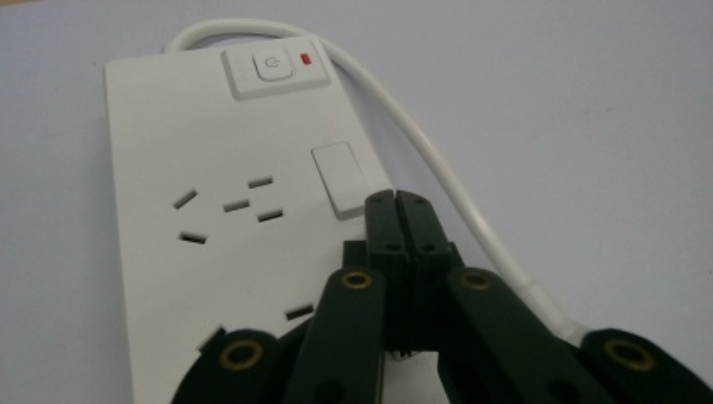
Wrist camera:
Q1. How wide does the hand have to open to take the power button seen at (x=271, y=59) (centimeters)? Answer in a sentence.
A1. The true width of the power button seen at (x=271, y=59) is 1.3 cm.

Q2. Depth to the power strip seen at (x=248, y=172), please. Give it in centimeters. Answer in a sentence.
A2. From the viewpoint of this photo, the power strip seen at (x=248, y=172) is 12.1 cm away.

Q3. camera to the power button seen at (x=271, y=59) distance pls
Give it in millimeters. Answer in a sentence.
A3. Seen from the camera, the power button seen at (x=271, y=59) lies at a depth of 145 mm.

